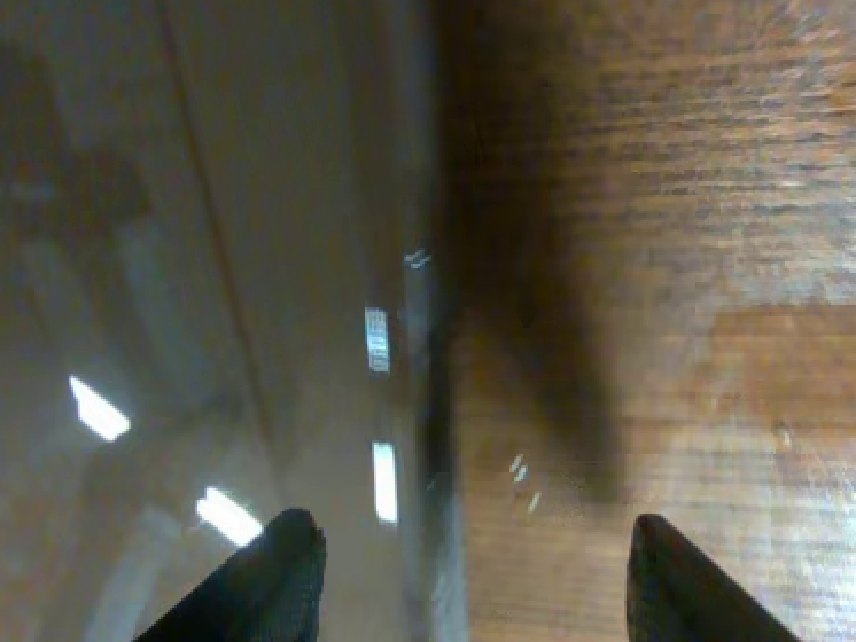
How much farther forward along the gripper's pointing direction is the soft glare at (99, 416) than the fingertips in cm? Round it. Digits only.
=> 3
For alignment with the soft glare at (99, 416), what lateral step should the arm take in cm? Round it. Digits only. Use signs: + is right.
=> -6
